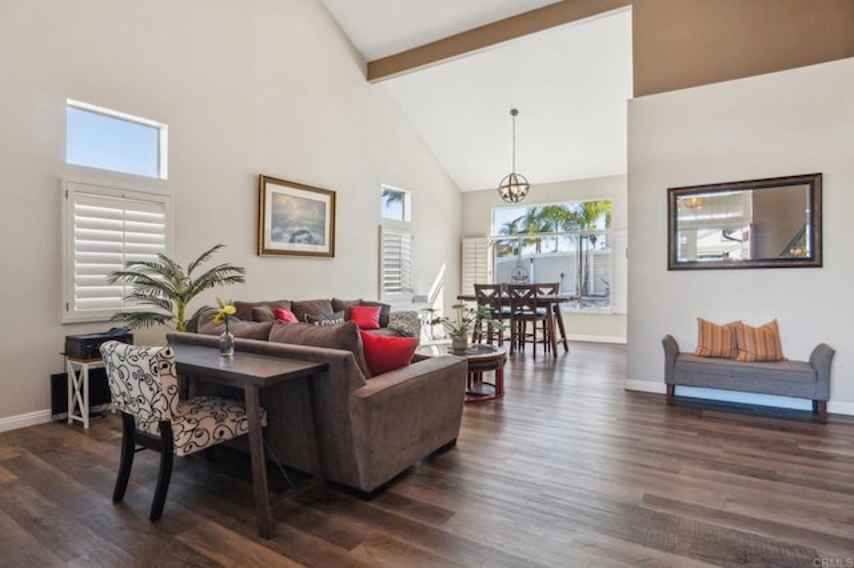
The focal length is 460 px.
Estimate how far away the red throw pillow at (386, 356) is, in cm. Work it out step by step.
Endpoints: (362, 345), (418, 345)
True size ≈ 33.5 cm
Size in pixels = 418 - 362 = 56 px
Distance = focal length * true size / size in pixels = 460 * 33.5 / 56 = 275.2 cm
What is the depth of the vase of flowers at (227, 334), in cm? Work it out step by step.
Endpoints: (226, 300), (224, 356)
True size ≈ 31.4 cm
Size in pixels = sqrt((226 - 224)^2 + (356 - 300)^2) = 56 px
Distance = focal length * true size / size in pixels = 460 * 31.4 / 56 = 257.9 cm
